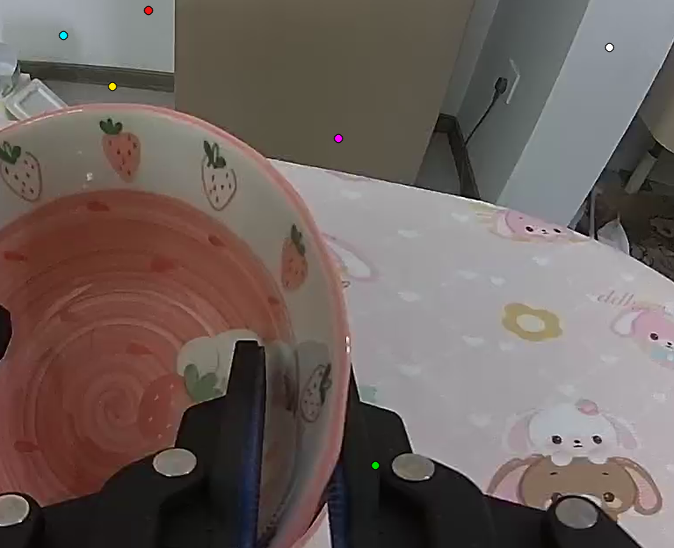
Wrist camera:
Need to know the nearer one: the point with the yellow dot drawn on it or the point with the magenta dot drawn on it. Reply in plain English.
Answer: The point with the magenta dot drawn on it is nearer the lens.
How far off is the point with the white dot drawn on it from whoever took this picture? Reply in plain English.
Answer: 0.94 meters, roughly.
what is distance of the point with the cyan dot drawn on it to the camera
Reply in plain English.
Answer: 1.38 meters.
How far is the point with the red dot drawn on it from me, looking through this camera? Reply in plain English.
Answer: Approximately 1.33 meters.
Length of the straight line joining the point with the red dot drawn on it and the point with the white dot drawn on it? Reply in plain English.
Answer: Around 1.20 meters, point to point.
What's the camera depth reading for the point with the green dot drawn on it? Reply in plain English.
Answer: Estimated at 0.08 meters.
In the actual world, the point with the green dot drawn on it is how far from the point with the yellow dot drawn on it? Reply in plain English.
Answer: Approximately 1.69 meters.
